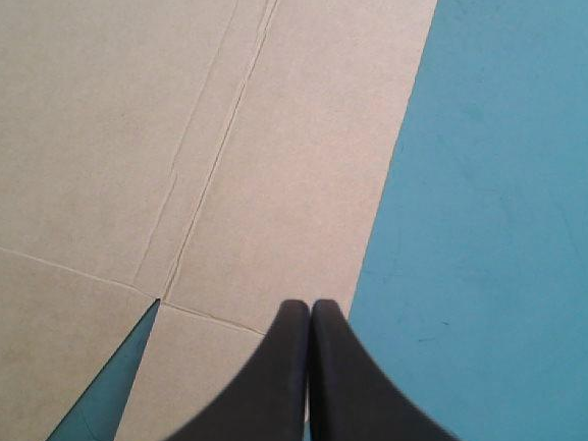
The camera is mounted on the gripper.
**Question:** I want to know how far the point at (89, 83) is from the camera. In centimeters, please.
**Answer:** The point at (89, 83) sits about 28.0 centimeters away.

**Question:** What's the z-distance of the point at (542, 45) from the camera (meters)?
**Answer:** It's roughly 0.341 meters from the lens.

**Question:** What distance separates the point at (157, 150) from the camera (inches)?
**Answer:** The depth is 11.0 inches.

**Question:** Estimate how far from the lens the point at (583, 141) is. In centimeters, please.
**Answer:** Close to 33.2 centimeters.

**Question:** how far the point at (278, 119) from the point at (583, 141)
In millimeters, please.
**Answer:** Just about 205 millimeters.

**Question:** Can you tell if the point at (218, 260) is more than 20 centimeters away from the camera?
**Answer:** Yes.

